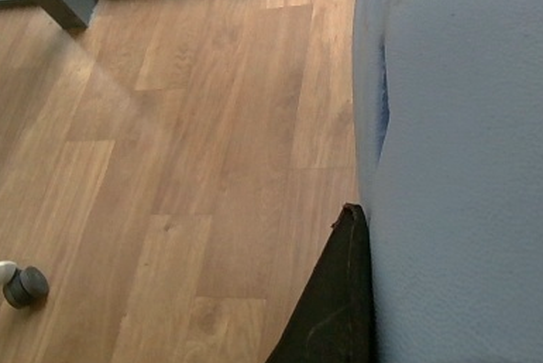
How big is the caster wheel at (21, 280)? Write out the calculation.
Physical size ≈ 5.4 cm
Edge pixels: (16, 269), (32, 302)
Size in pixels = sqrt((32 - 16)^2 + (302 - 269)^2) = 37 px
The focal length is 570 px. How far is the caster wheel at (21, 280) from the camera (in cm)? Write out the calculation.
Distance = focal length * physical size / size in pixels = 570 * 5.4 / 37 = 83.2 cm
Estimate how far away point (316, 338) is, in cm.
6.3
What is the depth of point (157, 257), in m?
0.809
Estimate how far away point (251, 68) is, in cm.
95.9
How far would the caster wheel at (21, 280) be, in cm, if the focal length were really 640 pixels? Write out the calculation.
Distance = focal length * physical size / size in pixels = 640 * 5.4 / 37 = 93.4 cm
